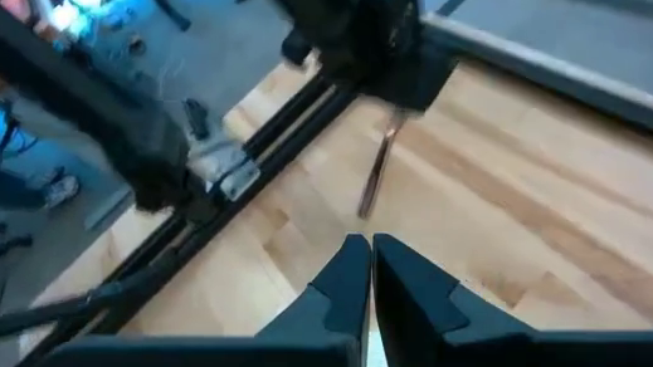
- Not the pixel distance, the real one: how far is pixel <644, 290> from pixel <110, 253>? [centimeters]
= 66.7
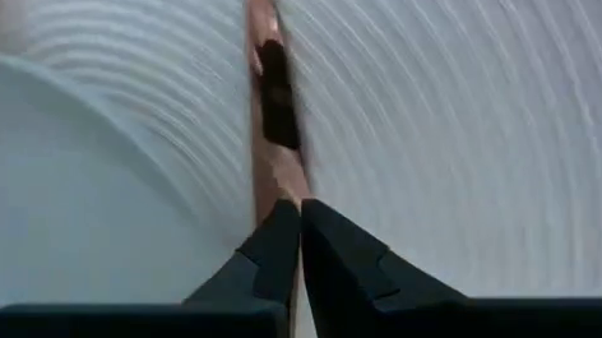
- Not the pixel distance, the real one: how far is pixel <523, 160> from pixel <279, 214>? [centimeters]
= 6.6
